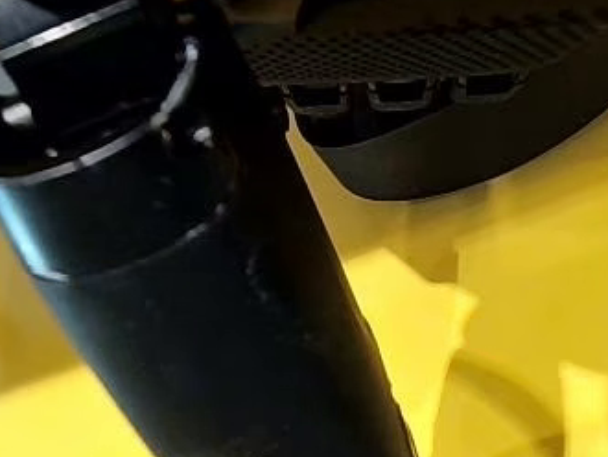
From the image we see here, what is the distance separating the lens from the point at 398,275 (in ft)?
0.607

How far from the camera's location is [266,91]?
0.071 metres

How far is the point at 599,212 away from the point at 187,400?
5.61 inches

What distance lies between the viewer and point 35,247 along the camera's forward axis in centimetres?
5.7

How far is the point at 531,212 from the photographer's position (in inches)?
6.81

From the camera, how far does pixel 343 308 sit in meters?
0.070

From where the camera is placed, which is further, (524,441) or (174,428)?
(524,441)

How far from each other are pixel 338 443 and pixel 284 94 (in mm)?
63

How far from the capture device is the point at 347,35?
0.066 meters

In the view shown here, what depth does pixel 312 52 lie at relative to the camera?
0.070 meters

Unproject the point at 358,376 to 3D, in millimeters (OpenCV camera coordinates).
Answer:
(7, 19, 71)

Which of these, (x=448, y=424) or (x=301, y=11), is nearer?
(x=301, y=11)

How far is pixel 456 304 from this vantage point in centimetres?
16.6

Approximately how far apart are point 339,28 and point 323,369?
1.54 inches

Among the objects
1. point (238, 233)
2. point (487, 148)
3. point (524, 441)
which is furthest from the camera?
point (487, 148)

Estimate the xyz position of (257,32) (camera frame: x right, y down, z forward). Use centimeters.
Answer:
(-0.5, -2.1, 6.4)

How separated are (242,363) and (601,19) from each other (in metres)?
0.055

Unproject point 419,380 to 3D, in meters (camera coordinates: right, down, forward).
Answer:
(0.033, 0.044, 0.155)

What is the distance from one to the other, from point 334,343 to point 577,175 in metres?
0.137

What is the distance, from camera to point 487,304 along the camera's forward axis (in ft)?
0.525

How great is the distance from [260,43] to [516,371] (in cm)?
11.2

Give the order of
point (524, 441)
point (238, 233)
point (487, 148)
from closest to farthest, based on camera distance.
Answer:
point (238, 233)
point (524, 441)
point (487, 148)
